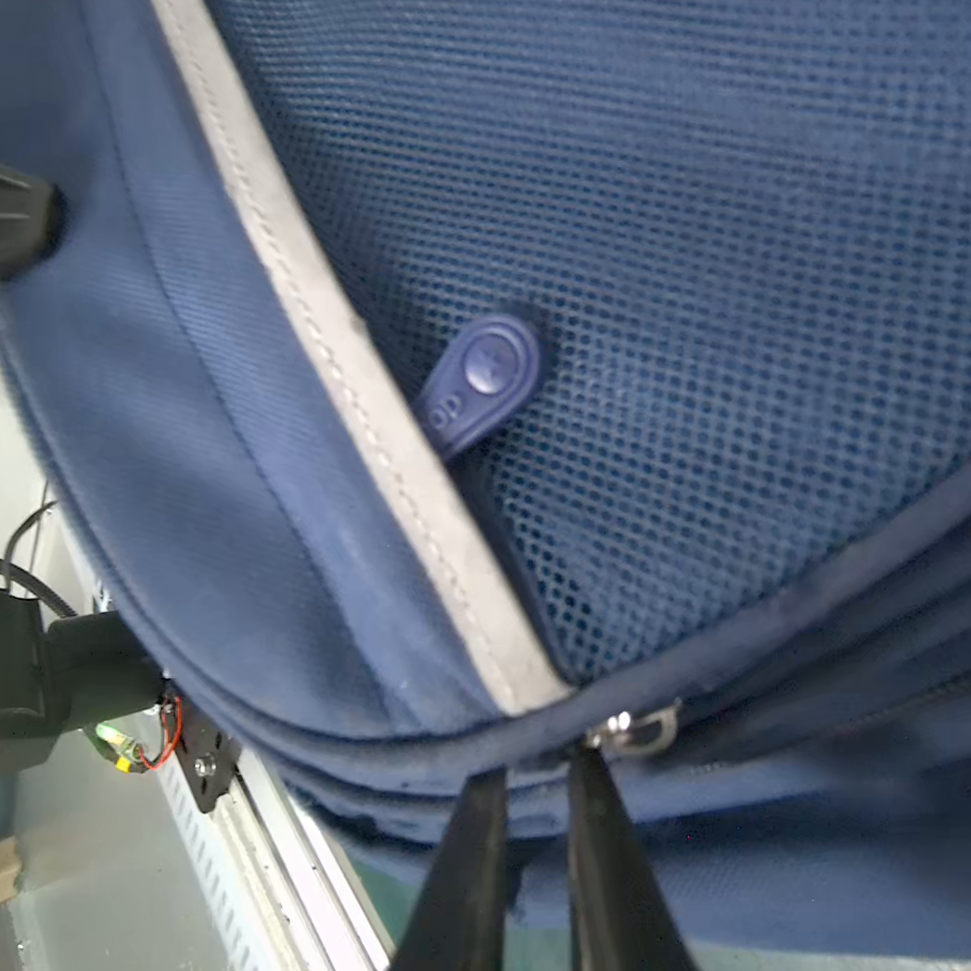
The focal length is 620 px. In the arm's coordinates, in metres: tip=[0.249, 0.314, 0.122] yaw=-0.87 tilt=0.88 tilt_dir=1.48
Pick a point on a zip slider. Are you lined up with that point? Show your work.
Zip slider: pixel (640, 724)
Spot straight below the gripper: (519, 788)
Offset right in the picture ≈ 0.020 m
Offset up in the picture ≈ 0.013 m
Picture right, in the arm's axes = (cos(yaw), sin(yaw)) = (cos(-0.87), sin(-0.87)) = (0.645, -0.764)
Picture up, in the arm's axes = (-sin(yaw), cos(yaw)) = (0.764, 0.645)
Move = offset right · picture right + offset up · picture up = 0.020 · (0.645, -0.764) + 0.013 · (0.764, 0.645) = (0.023, -0.007) m
Target = tip + move = (0.249, 0.314) + (0.023, -0.007) = (0.272, 0.307) m
Distance to move = √(0.023² + (-0.007)²) = 0.024 m
Lined up (within 0.02 m)? 0.024 ≥ 0.02, so no
